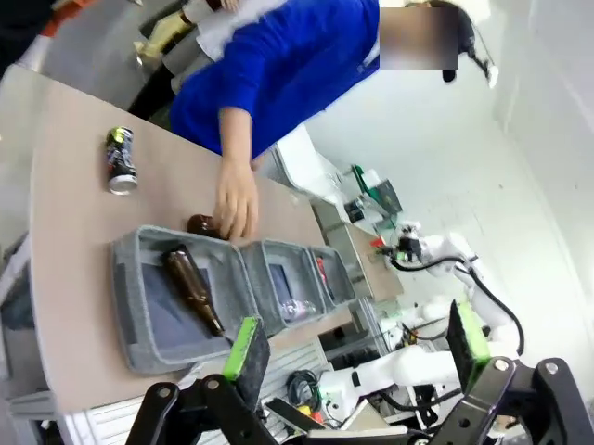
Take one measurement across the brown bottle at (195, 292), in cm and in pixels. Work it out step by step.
Real span ≈ 5.1 cm
Edges: (183, 299), (207, 286)
Span in pixels = sqrt((207 - 183)^2 + (299 - 286)^2) = 27 px
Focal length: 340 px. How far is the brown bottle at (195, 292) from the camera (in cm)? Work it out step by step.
Depth = focal length * real span / span in pixels = 340 * 5.1 / 27 = 64.2 cm
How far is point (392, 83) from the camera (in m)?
2.88
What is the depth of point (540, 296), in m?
2.92
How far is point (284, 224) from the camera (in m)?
1.19
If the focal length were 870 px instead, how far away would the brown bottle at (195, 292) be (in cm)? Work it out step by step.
Depth = focal length * real span / span in pixels = 870 * 5.1 / 27 = 164.3 cm
